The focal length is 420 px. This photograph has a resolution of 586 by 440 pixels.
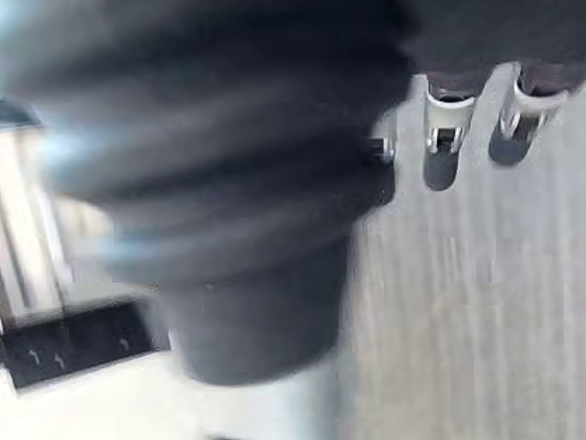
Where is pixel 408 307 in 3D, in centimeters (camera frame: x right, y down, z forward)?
(21.0, 15.8, 74.3)

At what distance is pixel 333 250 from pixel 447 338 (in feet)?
2.31

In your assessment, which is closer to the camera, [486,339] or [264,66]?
[264,66]

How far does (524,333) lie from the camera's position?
585 mm

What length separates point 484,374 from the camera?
0.64 meters

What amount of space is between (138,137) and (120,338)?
80.8cm

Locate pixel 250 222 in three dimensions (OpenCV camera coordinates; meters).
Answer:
(-0.005, 0.001, 0.057)

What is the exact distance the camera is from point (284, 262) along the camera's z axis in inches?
2.37

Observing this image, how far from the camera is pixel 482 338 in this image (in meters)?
0.64

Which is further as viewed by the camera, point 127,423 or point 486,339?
point 127,423

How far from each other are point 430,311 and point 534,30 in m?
0.66

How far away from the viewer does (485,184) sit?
23.97 inches

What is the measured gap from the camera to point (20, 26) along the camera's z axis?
0.171 feet

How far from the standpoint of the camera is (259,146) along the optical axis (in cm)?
5.8

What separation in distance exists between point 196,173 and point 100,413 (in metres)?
1.15

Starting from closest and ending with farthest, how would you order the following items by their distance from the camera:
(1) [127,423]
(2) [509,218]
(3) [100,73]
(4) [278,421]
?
(3) [100,73], (4) [278,421], (2) [509,218], (1) [127,423]

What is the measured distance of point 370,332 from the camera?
2.706 feet

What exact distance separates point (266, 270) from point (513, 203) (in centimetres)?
60.7

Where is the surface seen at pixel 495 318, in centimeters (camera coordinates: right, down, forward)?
(31.2, 15.1, 61.7)

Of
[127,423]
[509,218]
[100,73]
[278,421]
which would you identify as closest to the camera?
[100,73]

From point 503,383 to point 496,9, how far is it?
26.16 inches

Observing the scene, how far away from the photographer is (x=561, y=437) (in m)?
0.56

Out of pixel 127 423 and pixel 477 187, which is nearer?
pixel 477 187
